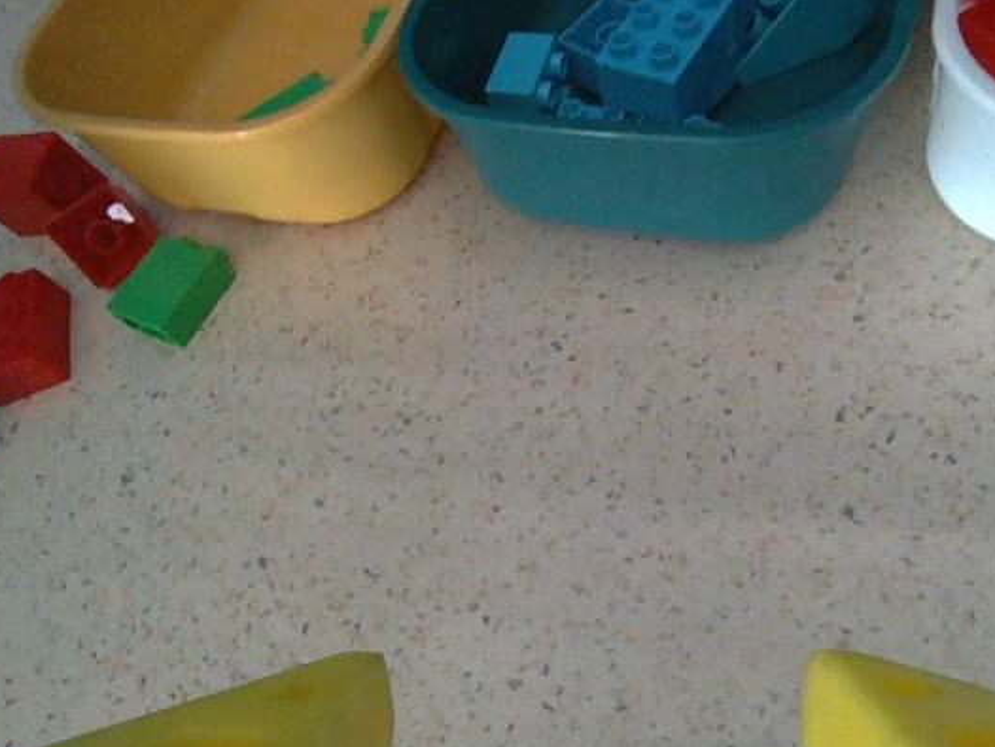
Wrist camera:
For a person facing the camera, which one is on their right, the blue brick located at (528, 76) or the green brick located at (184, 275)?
The green brick

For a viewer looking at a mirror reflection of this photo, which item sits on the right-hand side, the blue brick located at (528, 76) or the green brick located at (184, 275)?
The green brick

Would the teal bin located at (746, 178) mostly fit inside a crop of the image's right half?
Yes

